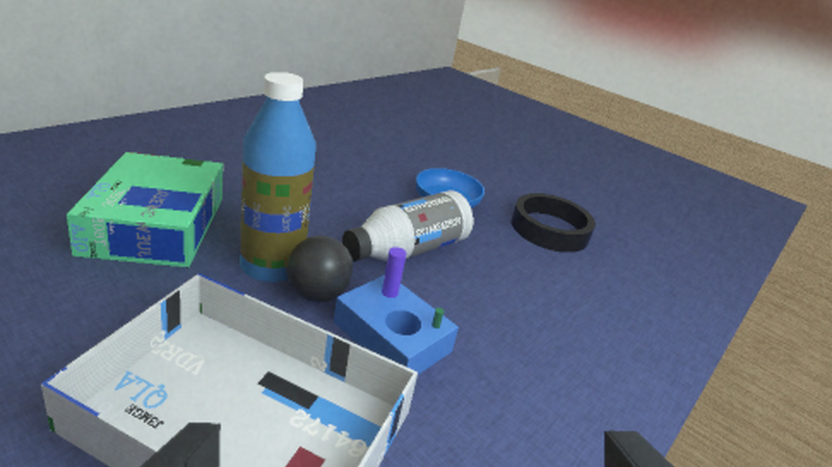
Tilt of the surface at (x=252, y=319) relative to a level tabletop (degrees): 90
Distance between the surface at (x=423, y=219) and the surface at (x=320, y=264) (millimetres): 127
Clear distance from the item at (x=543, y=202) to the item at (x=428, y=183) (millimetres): 39
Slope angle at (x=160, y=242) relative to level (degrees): 90
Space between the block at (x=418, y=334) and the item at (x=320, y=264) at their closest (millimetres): 8
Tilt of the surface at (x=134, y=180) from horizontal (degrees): 0
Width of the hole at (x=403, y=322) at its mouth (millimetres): 29
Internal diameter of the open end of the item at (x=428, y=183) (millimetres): 80
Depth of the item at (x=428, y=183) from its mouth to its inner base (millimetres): 19
